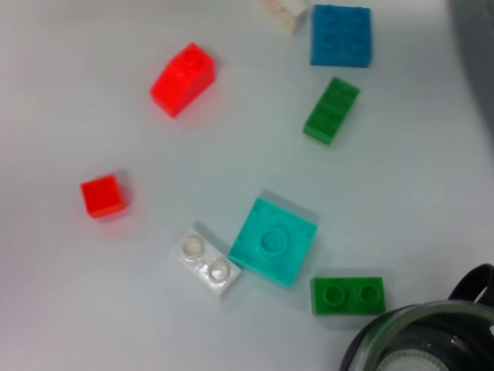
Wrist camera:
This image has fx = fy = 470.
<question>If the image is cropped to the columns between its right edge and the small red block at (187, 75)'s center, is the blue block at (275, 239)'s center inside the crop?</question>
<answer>yes</answer>
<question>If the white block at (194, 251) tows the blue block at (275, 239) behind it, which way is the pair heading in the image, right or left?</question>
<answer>left</answer>
